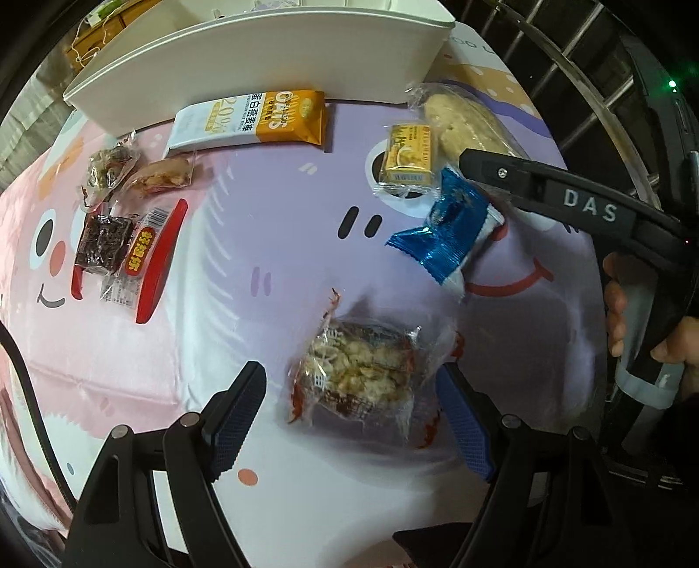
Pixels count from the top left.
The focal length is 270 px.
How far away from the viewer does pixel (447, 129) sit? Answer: 14.3 cm
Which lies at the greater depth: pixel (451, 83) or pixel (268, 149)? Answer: pixel (451, 83)
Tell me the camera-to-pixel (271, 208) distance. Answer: 15.0 cm
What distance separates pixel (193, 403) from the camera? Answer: 12.8 cm
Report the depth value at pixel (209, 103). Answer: 14.0 cm
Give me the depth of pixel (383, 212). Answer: 15.4 cm
